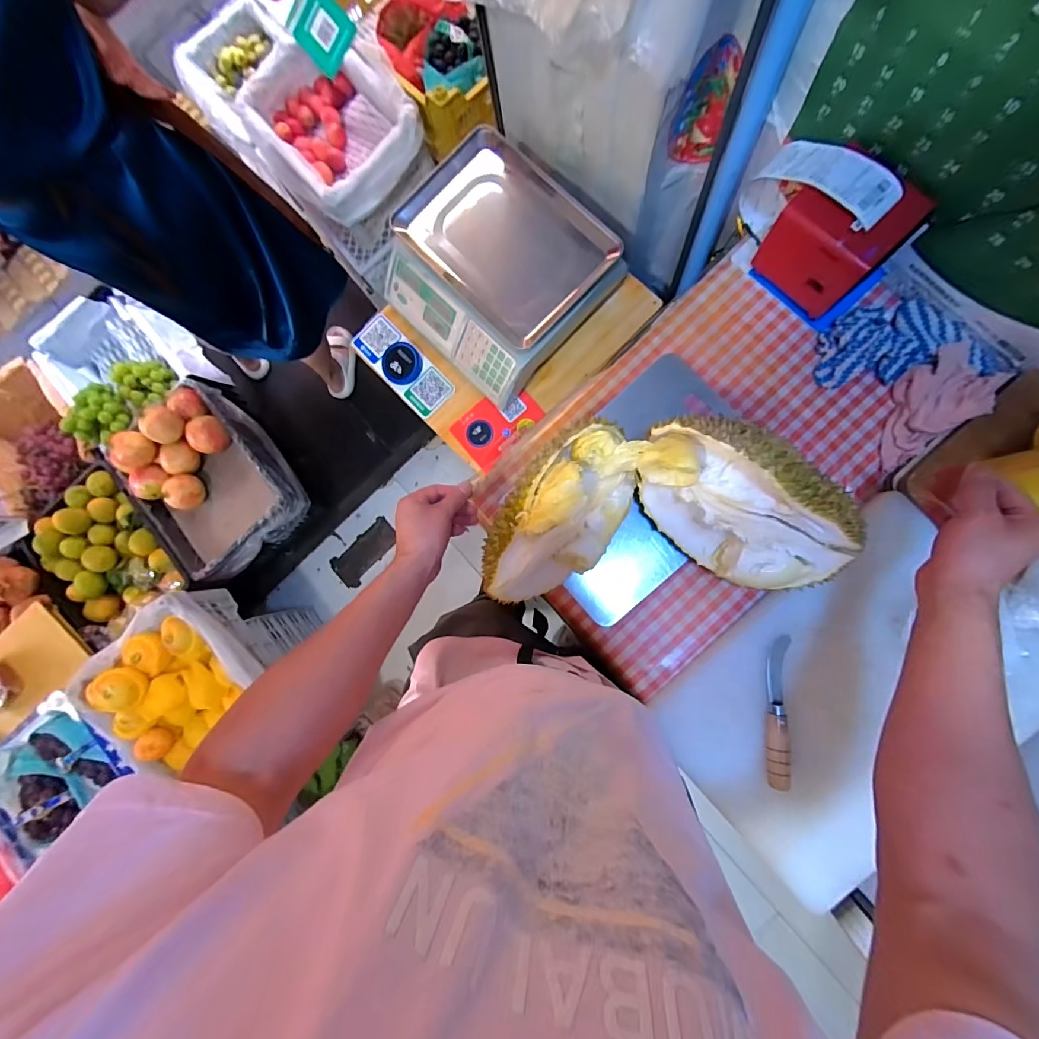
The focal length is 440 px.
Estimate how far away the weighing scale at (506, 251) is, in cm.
76.5
